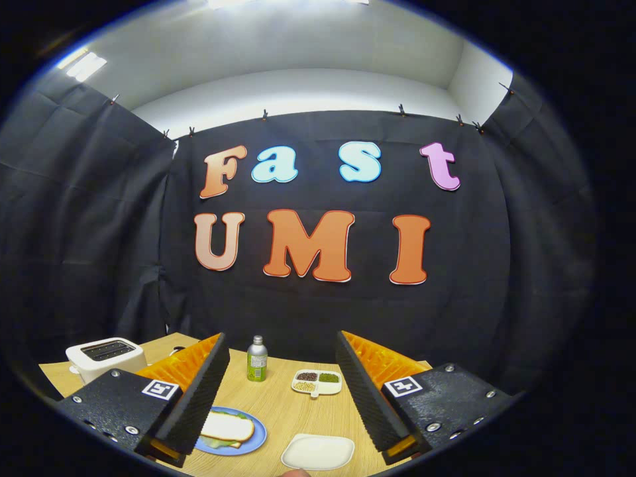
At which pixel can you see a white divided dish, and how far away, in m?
(317, 381), 0.542 m

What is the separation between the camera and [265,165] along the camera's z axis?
994 mm

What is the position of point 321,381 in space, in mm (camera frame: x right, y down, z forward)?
(33, 515, 546)

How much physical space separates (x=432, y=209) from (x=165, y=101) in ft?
8.423

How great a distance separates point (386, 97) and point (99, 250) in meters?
2.019

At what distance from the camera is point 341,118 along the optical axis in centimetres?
99.8

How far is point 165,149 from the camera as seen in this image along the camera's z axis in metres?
1.090

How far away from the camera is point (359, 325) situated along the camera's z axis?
813 millimetres

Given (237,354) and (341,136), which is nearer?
(237,354)

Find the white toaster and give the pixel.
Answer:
(106, 358)

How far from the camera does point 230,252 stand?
950 millimetres

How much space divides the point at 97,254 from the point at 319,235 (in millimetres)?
1052

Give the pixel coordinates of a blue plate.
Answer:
(255, 443)

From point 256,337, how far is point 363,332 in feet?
1.502

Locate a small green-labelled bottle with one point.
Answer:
[257, 360]

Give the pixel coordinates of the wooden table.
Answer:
[284, 411]

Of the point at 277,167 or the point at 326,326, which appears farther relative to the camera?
the point at 277,167

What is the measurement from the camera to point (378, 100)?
117.5cm

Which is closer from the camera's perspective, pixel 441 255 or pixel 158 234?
pixel 441 255

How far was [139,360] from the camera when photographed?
0.295 m

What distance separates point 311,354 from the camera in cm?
81.6

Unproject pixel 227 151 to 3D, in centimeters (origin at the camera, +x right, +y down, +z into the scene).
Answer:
(-48.8, -57.5, 106.1)

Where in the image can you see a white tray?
(318, 452)
